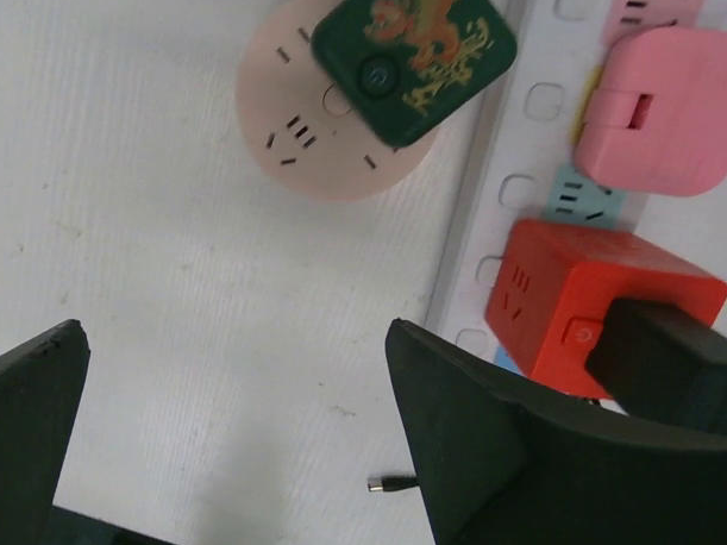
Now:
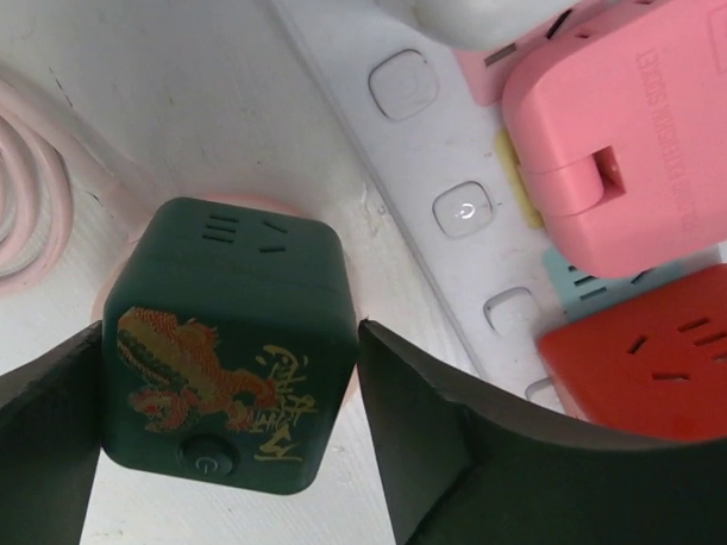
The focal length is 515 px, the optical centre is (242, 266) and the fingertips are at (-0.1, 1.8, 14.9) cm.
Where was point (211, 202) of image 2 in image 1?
out of view
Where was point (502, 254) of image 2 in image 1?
[542, 147]
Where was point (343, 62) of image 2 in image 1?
out of view
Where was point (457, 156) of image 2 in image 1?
[568, 64]
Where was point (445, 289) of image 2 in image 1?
[496, 149]
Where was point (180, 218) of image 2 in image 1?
out of view
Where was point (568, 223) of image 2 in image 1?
[601, 131]
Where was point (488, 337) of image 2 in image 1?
[494, 199]
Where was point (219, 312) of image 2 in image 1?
out of view
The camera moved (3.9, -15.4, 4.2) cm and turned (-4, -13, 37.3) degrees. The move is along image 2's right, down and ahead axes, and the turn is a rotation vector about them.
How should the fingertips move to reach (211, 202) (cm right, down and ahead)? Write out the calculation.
Match in image 1: out of view, so can't triangulate
Depth by eye: about 14.1 cm
Right of the camera = (x - centre x) * depth / focal length = (211 - 242) * 14.1 / 515 = -0.8 cm
Down from the camera = (y - centre y) * depth / focal length = (202 - 266) * 14.1 / 515 = -1.8 cm
From the fingertips = (right, down, depth) - fingertips = (-0.8, -1.8, 14.1) - (-0.1, 1.8, 14.9) = (-0.7, -3.6, -0.8) cm
Between the fingers? no
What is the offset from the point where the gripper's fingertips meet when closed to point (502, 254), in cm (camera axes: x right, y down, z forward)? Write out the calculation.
Match in image 1: (542, 147)
Lens distortion: small
With the camera's turn undone = (542, 147) rotated by (4, 13, -37.3) degrees = (546, -141)
Shift in y = -141 - 254 = -395 px
Pixels from centre = -141 - 266 = -407 px
Depth = (focal length * move down - pixels from centre * move ahead) / shift = (515 * (-15.4) - (-407) * 4.2) / (-395) = (-7931 - (-1709.4)) / (-395) = -6221.6 / (-395) = 15.8 cm
Right of the camera = (x - centre x) * depth / focal length = (502 - 242) * 15.8 / 515 = 8.0 cm
Down from the camera = (y - centre y) * depth / focal length = (254 - 266) * 15.8 / 515 = -0.4 cm
From the fingertips = (right, down, depth) - fingertips = (8.0, -0.4, 15.8) - (-0.1, 1.8, 14.9) = (8.1, -2.2, 0.9) cm
Between the fingers? no
